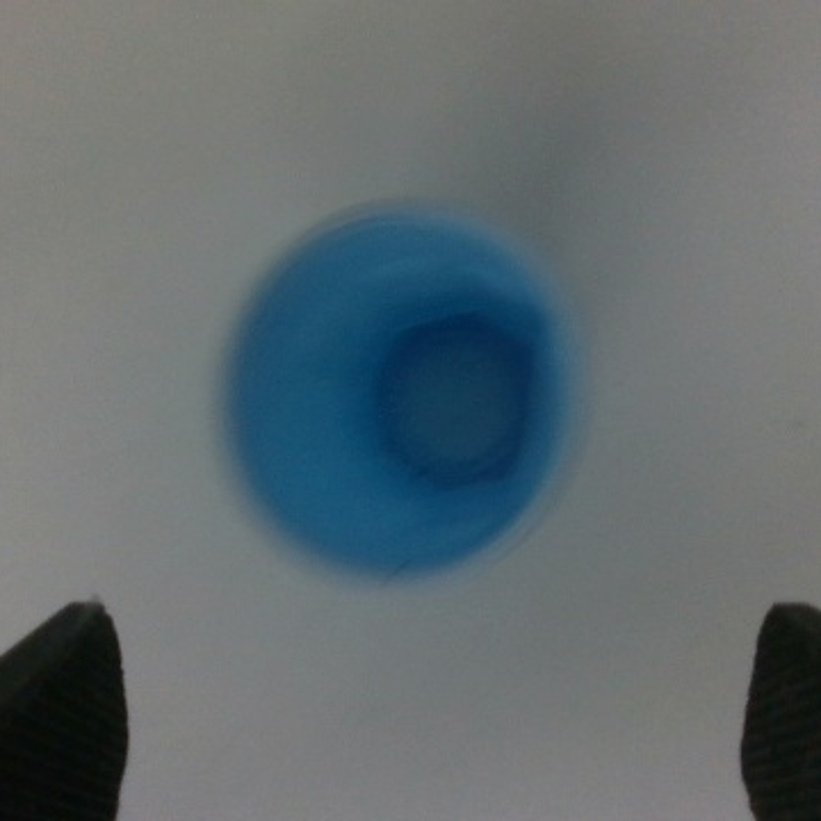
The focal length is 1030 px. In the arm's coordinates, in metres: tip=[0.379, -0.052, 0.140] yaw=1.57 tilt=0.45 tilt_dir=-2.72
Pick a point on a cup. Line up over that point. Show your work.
Cup: at (397, 423)
Spot straight below the gripper: (514, 578)
Gap right in the picture ~ -0.027 m
Gap up in the picture ~ 0.039 m
Picture right, in the arm's axes = (cos(yaw), sin(yaw)) = (cos(1.57), sin(1.57)) = (0.001, 1.000)
Picture up, in the arm's axes = (-sin(yaw), cos(yaw)) = (-1.000, 0.001)
Move = gap right * picture right + gap up * picture up = -0.027 * (0.001, 1.000) + 0.039 * (-1.000, 0.001) = (-0.039, -0.027) m
Target = tip + move = (0.379, -0.052) + (-0.039, -0.027) = (0.340, -0.079) m
Length of the move = sqrt((-0.039)**2 + (-0.027)**2) = 0.047 m
Lined up already (within 0.02 m)? 0.047 >= 0.02, so no
